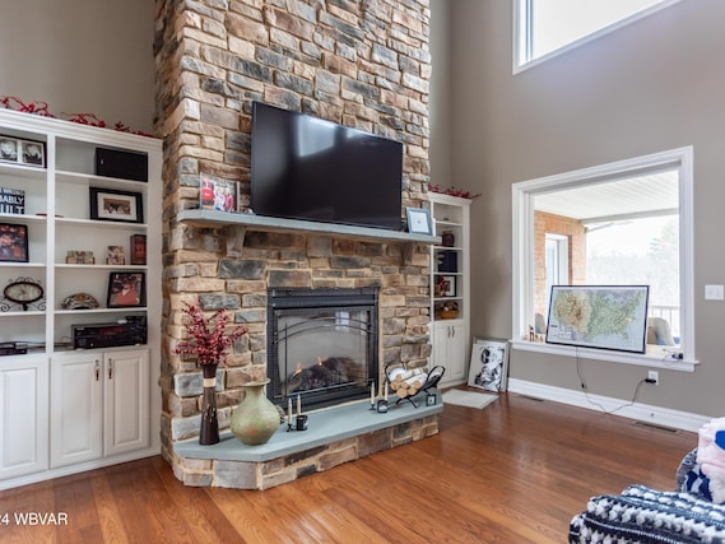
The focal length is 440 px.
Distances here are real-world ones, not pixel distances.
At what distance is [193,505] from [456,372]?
334 centimetres

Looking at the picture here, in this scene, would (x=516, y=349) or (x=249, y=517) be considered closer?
(x=249, y=517)

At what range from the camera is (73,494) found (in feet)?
8.29

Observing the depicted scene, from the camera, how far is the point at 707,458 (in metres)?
0.99

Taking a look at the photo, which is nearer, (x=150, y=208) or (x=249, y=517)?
(x=249, y=517)

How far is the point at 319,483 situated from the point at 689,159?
3.73 m

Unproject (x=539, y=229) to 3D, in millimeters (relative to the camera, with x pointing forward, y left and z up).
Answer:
(5342, -2156, 511)

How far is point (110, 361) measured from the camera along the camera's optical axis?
2913 mm

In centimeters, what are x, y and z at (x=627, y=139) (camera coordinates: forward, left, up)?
(390, -237, 118)

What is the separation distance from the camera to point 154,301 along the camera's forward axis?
309 centimetres

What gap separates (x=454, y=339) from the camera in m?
5.04

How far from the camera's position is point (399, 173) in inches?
142

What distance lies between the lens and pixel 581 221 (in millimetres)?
6145

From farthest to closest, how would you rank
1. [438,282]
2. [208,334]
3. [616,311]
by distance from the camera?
[438,282], [616,311], [208,334]

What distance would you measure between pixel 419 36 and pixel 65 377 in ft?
12.6

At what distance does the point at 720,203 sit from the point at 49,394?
4888 millimetres

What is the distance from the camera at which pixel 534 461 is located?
9.52ft

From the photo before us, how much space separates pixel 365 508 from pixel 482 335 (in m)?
3.13

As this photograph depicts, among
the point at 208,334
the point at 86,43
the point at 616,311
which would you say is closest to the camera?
the point at 208,334

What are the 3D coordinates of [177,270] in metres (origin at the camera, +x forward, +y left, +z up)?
(2.76, 1.14, 0.01)

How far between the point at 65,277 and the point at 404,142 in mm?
2758

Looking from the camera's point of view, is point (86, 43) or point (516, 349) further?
point (516, 349)

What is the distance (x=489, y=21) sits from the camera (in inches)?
201
